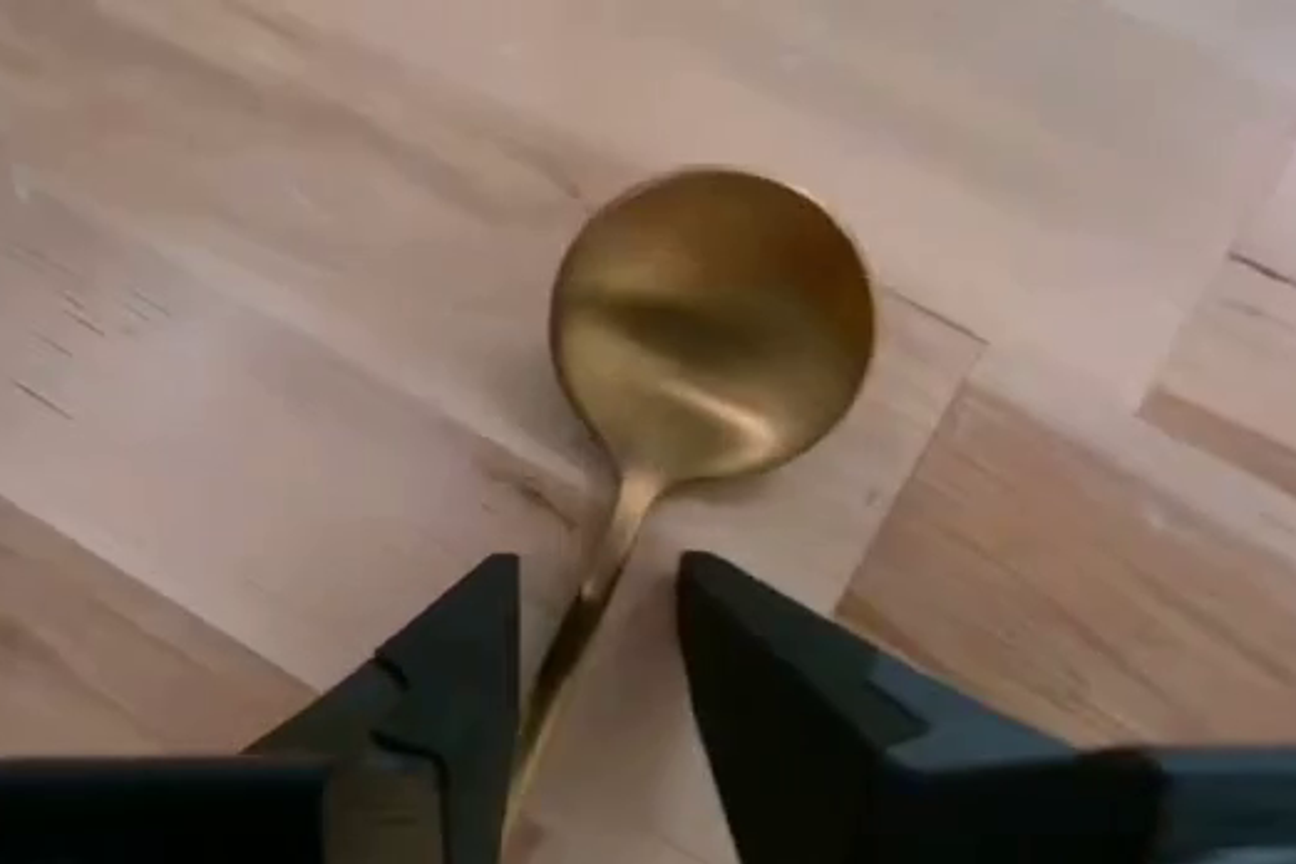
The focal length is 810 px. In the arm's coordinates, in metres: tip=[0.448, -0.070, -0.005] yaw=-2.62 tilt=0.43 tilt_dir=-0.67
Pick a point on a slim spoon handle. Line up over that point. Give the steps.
Slim spoon handle: at (639, 487)
Spot straight below the gripper: (614, 582)
Error right in the picture ≈ 0.003 m
Error up in the picture ≈ 0.013 m
Picture right, in the arm's axes = (cos(yaw), sin(yaw)) = (cos(-2.62), sin(-2.62)) = (-0.867, -0.498)
Picture up, in the arm's axes = (-sin(yaw), cos(yaw)) = (0.498, -0.867)
Move = error right · picture right + error up · picture up = 0.003 · (-0.867, -0.498) + 0.013 · (0.498, -0.867) = (0.004, -0.013) m
Goal = tip + move = (0.448, -0.070) + (0.004, -0.013) = (0.452, -0.083) m
Length of the move = √(0.004² + (-0.013)²) = 0.014 m
Lined up to begin with (within 0.02 m)? 0.014 < 0.02, so yes
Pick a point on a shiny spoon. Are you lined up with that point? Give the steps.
Shiny spoon: at (711, 314)
Spot straight below the gripper: (614, 582)
Error right in the picture ≈ 0.012 m
Error up in the picture ≈ 0.036 m
Picture right, in the arm's axes = (cos(yaw), sin(yaw)) = (cos(-2.62), sin(-2.62)) = (-0.867, -0.498)
Picture up, in the arm's axes = (-sin(yaw), cos(yaw)) = (0.498, -0.867)
Move = error right · picture right + error up · picture up = 0.012 · (-0.867, -0.498) + 0.036 · (0.498, -0.867) = (0.008, -0.037) m
Goal = tip + move = (0.448, -0.070) + (0.008, -0.037) = (0.456, -0.107) m
Length of the move = √(0.008² + (-0.037)²) = 0.038 m
Lined up (within 0.02 m)? 0.038 ≥ 0.02, so no
